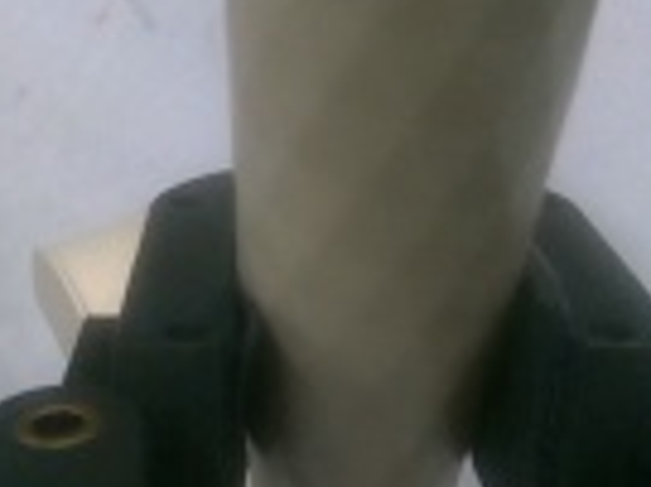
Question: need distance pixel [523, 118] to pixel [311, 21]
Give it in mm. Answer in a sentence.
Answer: The distance of pixel [523, 118] from pixel [311, 21] is about 16 millimeters.

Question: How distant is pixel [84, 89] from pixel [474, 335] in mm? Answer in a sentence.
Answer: A string stretched from pixel [474, 335] to pixel [84, 89] would measure 244 millimeters.

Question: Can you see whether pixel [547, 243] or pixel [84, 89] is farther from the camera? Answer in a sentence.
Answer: Of the two, pixel [547, 243] and pixel [84, 89], the farther is pixel [84, 89].

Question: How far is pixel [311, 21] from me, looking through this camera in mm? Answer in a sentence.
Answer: From the viewpoint of this photo, pixel [311, 21] is 66 millimeters away.

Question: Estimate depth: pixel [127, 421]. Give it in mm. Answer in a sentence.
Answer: Along the camera's viewing axis, pixel [127, 421] is 71 millimeters out.

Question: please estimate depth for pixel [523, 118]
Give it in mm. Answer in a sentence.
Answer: Seen from the camera, pixel [523, 118] lies at a depth of 72 millimeters.

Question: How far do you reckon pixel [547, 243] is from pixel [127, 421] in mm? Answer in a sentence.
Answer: The distance of pixel [547, 243] from pixel [127, 421] is about 40 millimeters.

